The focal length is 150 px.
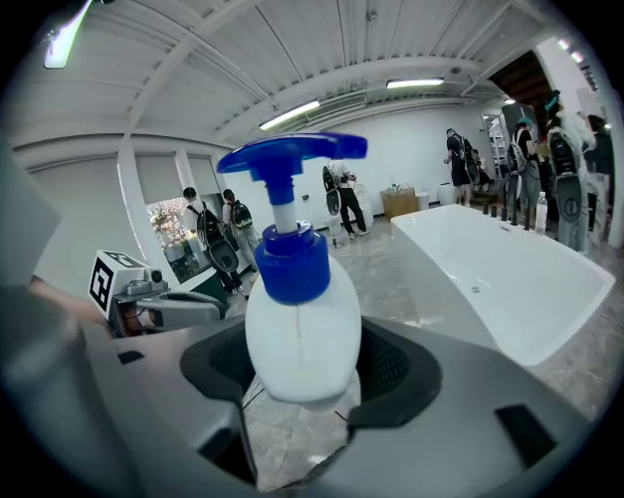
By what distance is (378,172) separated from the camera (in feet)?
10.93

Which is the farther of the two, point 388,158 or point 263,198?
point 263,198

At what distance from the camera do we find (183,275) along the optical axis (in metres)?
2.02

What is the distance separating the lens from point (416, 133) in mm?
2703

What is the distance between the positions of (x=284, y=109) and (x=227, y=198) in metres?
2.05

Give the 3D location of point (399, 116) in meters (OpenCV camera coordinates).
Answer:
(2.194, -3.258, 2.648)

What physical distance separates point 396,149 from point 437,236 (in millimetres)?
3508

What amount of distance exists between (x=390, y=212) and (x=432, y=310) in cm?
283.8

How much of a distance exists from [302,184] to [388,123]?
278.2cm

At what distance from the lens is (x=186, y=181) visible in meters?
1.93

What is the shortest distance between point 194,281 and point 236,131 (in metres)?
2.76

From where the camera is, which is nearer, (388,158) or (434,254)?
(434,254)

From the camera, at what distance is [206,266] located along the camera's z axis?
228.8 centimetres

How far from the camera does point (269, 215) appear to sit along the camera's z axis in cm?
418.9

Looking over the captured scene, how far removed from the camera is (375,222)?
3.44 meters

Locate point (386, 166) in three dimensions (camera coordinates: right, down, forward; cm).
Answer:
(187.2, -204.7, 322.6)

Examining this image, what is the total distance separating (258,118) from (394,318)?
11.570 feet

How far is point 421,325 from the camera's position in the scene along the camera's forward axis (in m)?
0.85

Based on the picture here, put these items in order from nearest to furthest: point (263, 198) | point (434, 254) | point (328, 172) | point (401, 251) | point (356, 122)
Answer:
point (434, 254)
point (401, 251)
point (328, 172)
point (356, 122)
point (263, 198)

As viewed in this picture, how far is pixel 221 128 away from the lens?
2.17m

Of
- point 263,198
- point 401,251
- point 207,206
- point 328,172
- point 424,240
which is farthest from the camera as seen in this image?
point 263,198

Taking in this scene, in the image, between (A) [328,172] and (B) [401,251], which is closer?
(B) [401,251]

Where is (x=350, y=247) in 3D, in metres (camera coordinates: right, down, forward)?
(0.673, -0.033, 2.555)
